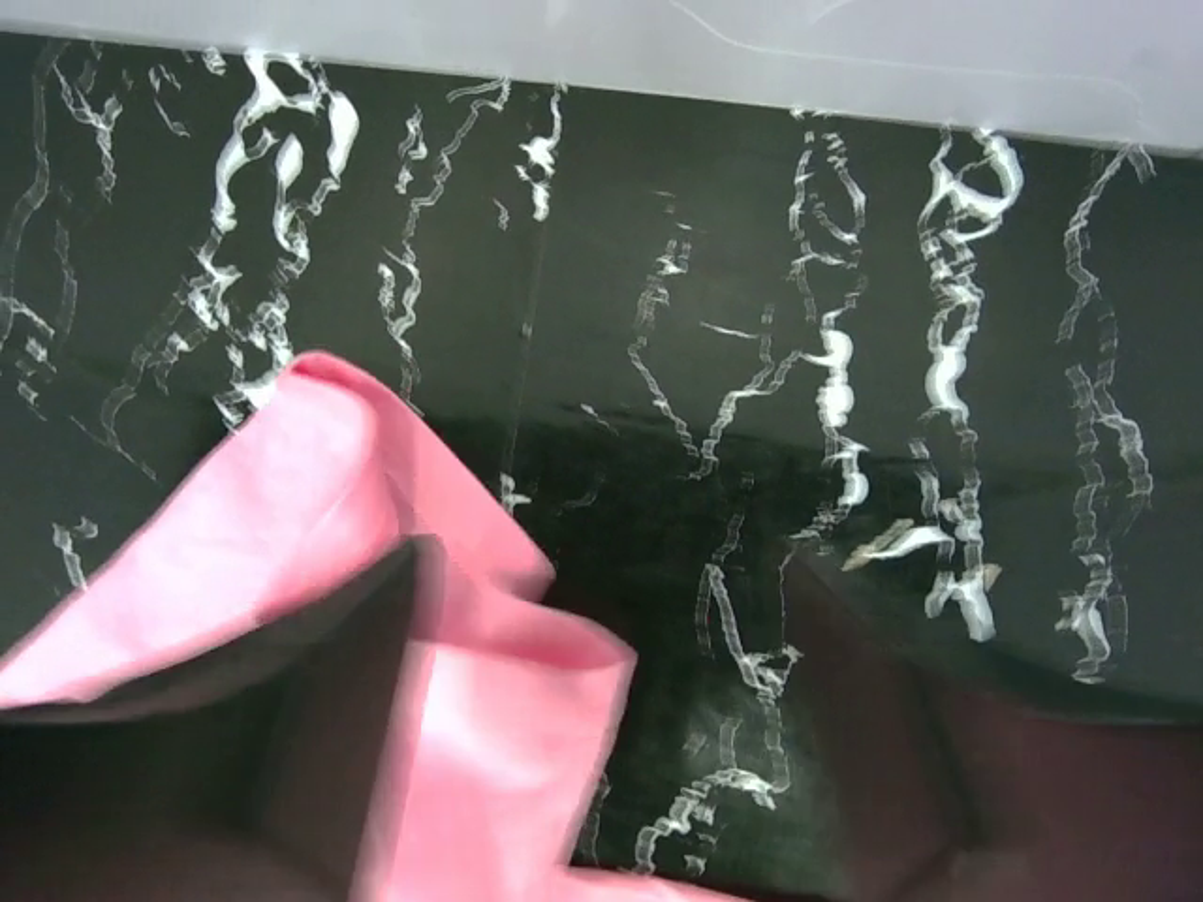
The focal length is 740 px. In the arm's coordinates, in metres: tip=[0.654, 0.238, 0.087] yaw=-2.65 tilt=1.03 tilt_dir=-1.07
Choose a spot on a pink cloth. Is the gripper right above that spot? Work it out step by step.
Pink cloth: at (512, 694)
Spot straight below the gripper: (609, 561)
Error right in the picture ≈ -0.027 m
Error up in the picture ≈ -0.036 m
Picture right, in the arm's axes = (cos(yaw), sin(yaw)) = (cos(-2.65), sin(-2.65)) = (-0.882, -0.472)
Picture up, in the arm's axes = (-sin(yaw), cos(yaw)) = (0.472, -0.882)
Move = error right * picture right + error up * picture up = -0.027 * (-0.882, -0.472) + (-0.036) * (0.472, -0.882) = (0.007, 0.044) m
Target = tip + move = (0.654, 0.238) + (0.007, 0.044) = (0.661, 0.282) m
Length of the move = sqrt(0.007^2 + 0.044^2) = 0.045 m
Lined up (within 0.02 m)? 0.045 >= 0.02, so no
